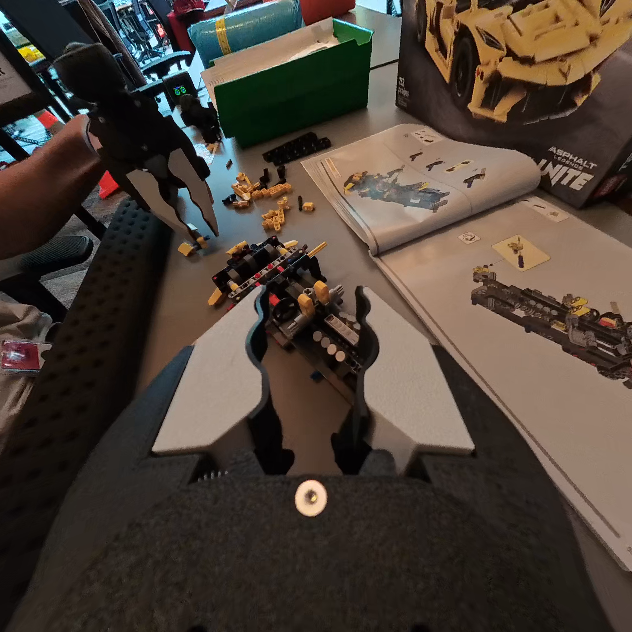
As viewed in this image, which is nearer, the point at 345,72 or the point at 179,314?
the point at 179,314

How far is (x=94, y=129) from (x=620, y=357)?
1.667 ft

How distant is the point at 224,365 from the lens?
0.275 feet

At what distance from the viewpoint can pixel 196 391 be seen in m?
0.076

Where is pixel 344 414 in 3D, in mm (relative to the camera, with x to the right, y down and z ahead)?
(21, 75, 201)

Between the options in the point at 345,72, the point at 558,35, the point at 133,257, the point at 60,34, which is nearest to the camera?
the point at 558,35

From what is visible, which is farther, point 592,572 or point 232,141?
point 232,141

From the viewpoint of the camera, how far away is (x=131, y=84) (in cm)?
230.5

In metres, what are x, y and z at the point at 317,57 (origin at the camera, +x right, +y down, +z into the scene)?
(0.002, -0.425, 0.436)

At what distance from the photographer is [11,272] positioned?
17.75 inches

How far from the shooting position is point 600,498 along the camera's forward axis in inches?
5.81

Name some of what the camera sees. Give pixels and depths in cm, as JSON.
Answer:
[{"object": "open paper instruction booklet", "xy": [512, 375], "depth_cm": 19.3}]

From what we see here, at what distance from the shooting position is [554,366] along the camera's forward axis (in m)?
0.190

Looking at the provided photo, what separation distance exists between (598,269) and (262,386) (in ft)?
0.998

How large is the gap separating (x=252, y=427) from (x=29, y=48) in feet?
13.828

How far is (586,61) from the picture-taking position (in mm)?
226

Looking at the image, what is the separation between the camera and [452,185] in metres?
0.297

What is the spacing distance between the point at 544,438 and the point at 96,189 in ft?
10.680
